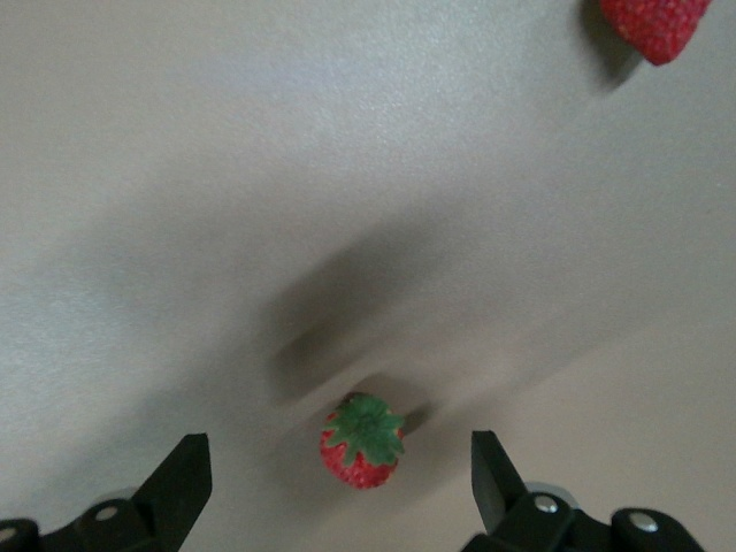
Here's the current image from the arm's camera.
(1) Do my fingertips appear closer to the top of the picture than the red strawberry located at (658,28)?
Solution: No.
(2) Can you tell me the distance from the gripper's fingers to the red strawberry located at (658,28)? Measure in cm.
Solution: 16.7cm.
